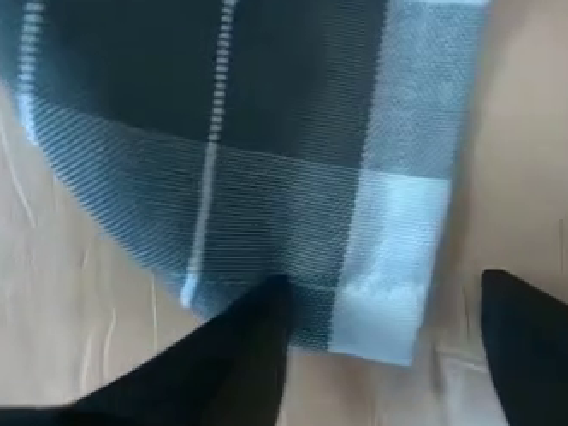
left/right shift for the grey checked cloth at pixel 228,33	3 cm to the left
